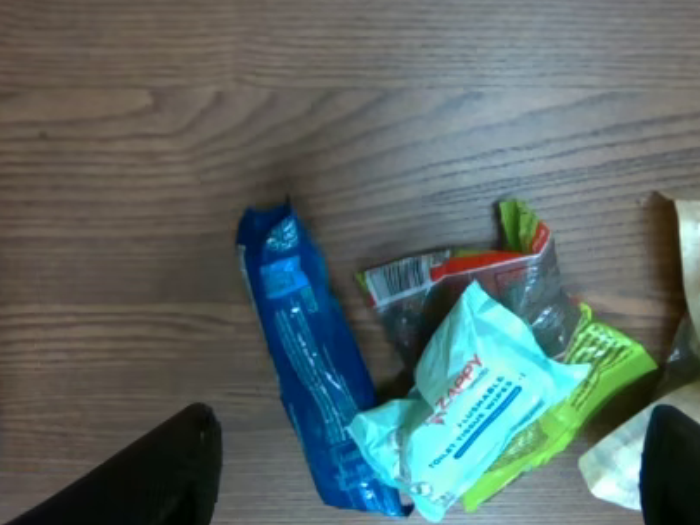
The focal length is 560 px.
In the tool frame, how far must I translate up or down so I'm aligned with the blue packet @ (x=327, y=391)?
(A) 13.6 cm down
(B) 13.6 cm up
A
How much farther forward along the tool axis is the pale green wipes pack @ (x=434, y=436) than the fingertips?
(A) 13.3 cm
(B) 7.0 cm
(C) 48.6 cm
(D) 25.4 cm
A
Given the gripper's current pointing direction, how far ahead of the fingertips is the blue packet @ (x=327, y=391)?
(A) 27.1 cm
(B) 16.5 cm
B
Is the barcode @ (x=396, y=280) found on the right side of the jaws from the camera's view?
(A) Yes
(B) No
B
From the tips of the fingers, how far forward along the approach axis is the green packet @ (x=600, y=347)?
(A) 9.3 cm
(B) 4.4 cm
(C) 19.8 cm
C
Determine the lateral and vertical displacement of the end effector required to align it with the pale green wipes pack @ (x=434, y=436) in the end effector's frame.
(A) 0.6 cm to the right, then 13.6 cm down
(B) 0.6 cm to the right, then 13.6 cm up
A
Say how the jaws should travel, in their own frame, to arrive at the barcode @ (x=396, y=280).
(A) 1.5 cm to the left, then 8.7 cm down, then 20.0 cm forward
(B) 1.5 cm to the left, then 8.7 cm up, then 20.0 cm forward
A
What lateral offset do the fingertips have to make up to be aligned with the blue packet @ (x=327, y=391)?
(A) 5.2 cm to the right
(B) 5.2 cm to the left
B
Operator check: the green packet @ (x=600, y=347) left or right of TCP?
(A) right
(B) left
A
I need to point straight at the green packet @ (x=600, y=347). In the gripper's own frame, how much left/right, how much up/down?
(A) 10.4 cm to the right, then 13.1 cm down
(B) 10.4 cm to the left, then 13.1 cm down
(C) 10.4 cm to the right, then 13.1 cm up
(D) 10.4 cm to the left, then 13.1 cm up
A
